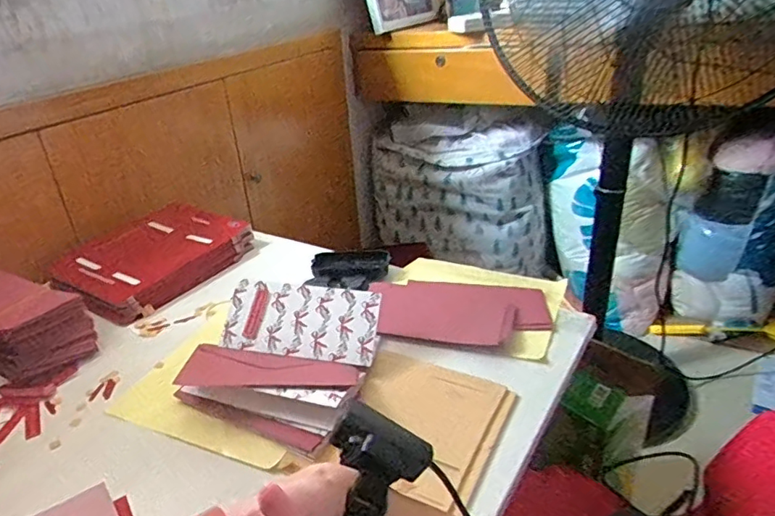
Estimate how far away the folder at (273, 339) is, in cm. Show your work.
Edge pixels: (197, 348), (344, 408)
Actual size: about 17.3 cm
Apparent size = sqrt((344 - 197)^2 + (408 - 348)^2) = 159 px
Focal length: about 550 px
Distance from the camera = focal length * actual size / apparent size = 550 * 17.3 / 159 = 59.8 cm
